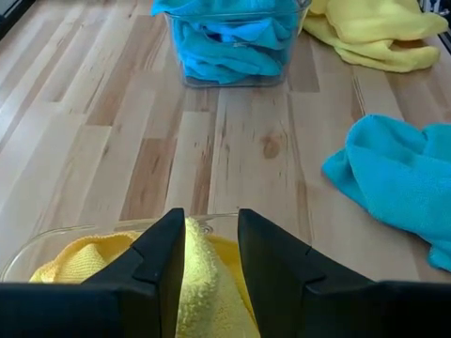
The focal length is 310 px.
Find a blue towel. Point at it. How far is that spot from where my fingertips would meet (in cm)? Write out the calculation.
Where the fingertips would meet: pixel (215, 225), depth ≈ 11.0 cm
Blue towel: pixel (234, 48), depth ≈ 37.4 cm
Forward = object depth − fingertip depth = 37.4 − 11.0 = 26.4 cm
Right of the fingertips ≈ 4.8 cm
Down from the fingertips ≈ -17.1 cm
Total distance = √(forward² + right² + down²) = √(26.4² + 4.8² + (-17.1)²) = 31.8 cm
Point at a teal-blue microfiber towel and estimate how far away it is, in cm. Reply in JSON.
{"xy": [407, 170], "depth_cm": 25.9}
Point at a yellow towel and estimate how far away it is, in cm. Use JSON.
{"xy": [367, 27], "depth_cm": 41.5}
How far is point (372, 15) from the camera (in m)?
0.42
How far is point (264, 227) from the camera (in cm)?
8.6
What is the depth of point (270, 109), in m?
0.39
